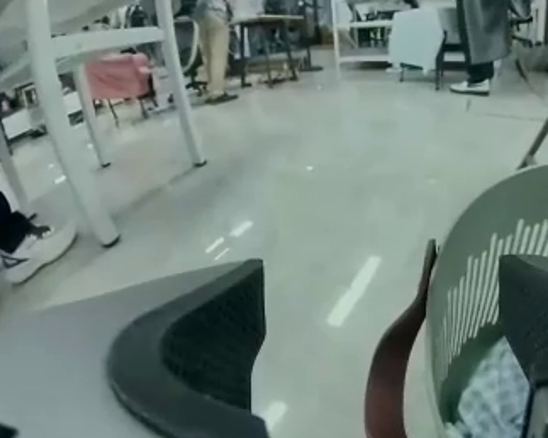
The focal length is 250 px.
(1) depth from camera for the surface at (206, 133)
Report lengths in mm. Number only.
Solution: 1558
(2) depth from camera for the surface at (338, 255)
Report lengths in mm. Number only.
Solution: 570
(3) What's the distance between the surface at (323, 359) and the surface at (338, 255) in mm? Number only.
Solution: 225
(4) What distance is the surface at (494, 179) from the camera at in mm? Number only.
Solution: 576
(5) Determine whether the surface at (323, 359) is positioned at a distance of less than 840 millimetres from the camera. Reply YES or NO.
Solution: YES
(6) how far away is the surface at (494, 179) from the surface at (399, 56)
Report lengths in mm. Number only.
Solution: 1778
